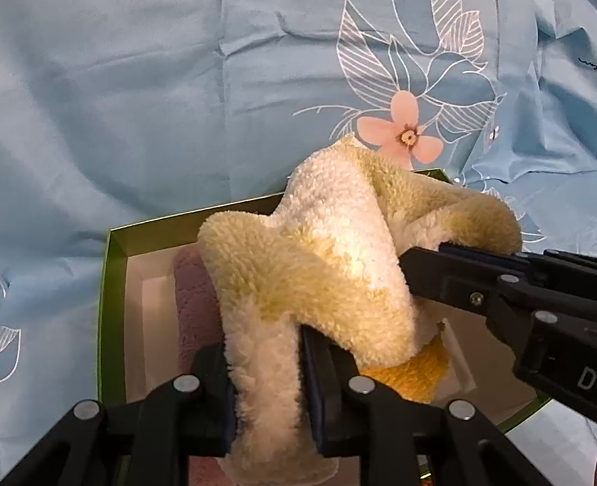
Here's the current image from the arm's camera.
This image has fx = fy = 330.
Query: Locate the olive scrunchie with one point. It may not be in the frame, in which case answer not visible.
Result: not visible
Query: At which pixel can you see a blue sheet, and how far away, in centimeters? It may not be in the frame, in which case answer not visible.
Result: (59,101), 16.7 cm
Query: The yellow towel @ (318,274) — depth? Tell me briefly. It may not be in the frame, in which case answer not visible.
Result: It's 10.1 cm away.
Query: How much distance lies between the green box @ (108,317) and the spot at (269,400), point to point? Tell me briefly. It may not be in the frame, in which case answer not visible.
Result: It comes to 15.0 cm.
